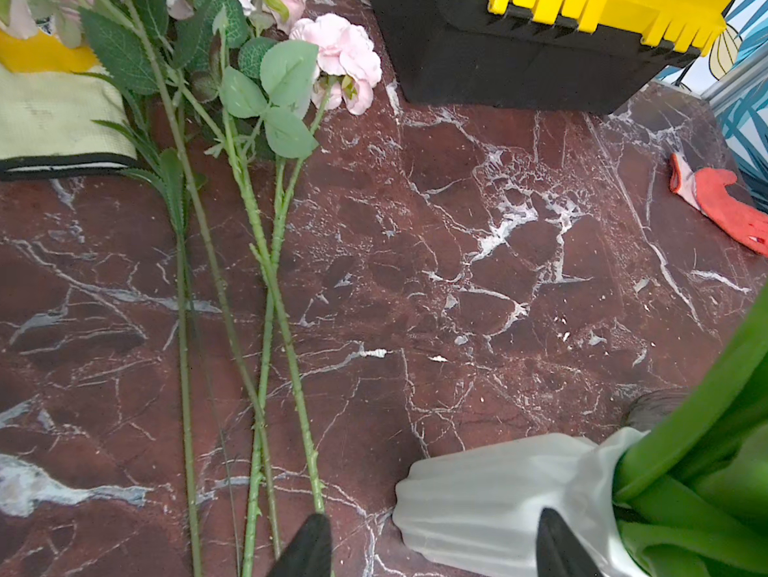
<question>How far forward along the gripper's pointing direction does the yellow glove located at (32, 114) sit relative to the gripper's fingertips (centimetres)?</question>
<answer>roughly 21.5 cm</answer>
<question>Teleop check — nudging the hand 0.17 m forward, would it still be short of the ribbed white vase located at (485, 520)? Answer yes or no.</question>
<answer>no</answer>
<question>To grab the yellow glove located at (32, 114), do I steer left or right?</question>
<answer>left</answer>
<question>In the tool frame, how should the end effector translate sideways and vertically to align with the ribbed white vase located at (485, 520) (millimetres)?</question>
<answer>25 mm to the right / 102 mm down</answer>
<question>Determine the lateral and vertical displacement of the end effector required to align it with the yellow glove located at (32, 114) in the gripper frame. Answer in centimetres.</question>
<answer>24.2 cm to the left / 5.3 cm up</answer>
